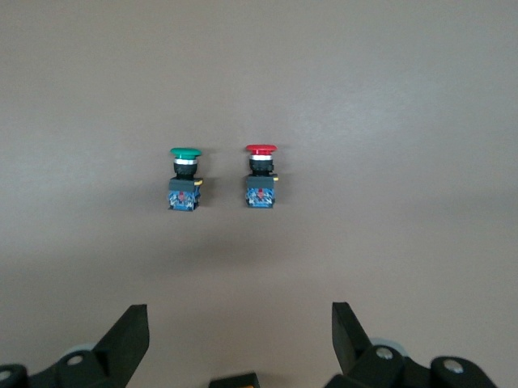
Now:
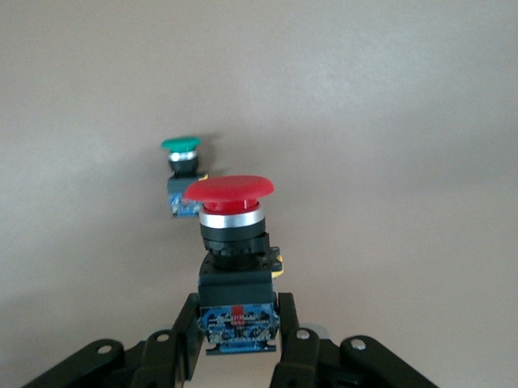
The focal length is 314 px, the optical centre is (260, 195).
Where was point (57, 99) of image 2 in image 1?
[94, 105]
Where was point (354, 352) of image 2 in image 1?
on the gripper
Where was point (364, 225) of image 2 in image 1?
[322, 238]
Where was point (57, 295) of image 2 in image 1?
[59, 265]
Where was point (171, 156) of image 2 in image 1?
[176, 160]
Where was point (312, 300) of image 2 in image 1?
[273, 298]
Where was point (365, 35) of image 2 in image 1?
[337, 92]
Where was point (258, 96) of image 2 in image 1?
[251, 125]
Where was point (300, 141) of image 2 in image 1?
[279, 164]
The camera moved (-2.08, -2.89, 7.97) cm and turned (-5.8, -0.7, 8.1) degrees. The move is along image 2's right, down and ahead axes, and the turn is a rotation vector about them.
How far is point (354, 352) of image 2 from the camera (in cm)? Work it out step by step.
In image 1: it moves with the camera, so can't triangulate
Depth by eye ~ 10.3 cm
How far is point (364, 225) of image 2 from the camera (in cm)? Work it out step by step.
In image 1: (322, 238)
Lens distortion: small
Corrected for the turn = (322, 238) rotated by (5.8, 0.7, -8.1) degrees = (329, 197)
Disparity in x = 329 - 364 = -35 px
Pixels from centre = 329 - 260 = 69 px
Depth = (focal length * move right - pixels from centre * move ahead) / disparity = (314 * (-2.08) - 69 * 7.97) / (-35) = (-653.12 - 549.93) / (-35) = -1203.05 / (-35) = 34.4 cm
